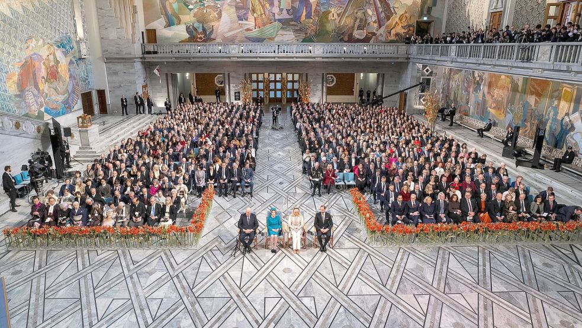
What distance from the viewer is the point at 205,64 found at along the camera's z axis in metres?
27.7

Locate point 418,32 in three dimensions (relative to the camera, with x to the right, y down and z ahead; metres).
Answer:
(9.68, -9.95, 28.69)

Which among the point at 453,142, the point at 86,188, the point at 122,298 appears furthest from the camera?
the point at 453,142

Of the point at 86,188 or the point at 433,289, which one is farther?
the point at 86,188

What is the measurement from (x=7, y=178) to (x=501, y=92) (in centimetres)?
2078

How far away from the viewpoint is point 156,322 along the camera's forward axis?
6586 mm

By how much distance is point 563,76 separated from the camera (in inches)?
468

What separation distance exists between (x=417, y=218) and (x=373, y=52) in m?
19.5

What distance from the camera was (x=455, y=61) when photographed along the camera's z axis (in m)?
19.3

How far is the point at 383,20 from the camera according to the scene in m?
28.4

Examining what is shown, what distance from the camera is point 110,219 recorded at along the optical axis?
31.0 ft

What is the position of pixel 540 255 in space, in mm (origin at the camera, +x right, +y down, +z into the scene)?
(5819, 2137, 8781)

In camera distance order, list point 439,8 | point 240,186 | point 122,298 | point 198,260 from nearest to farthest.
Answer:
point 122,298 → point 198,260 → point 240,186 → point 439,8

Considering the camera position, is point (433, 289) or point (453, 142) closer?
point (433, 289)

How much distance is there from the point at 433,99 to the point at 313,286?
14.6 m

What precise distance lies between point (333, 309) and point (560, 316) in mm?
4068

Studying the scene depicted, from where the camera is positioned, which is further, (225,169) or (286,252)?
(225,169)

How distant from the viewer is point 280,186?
13281 mm

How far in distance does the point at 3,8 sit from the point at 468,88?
22781mm

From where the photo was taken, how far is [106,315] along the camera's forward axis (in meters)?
6.75

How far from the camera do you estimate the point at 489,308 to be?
698 cm

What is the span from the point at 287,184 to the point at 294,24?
1868cm

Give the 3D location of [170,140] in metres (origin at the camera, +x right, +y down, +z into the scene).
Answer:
(-4.85, -0.96, 15.23)
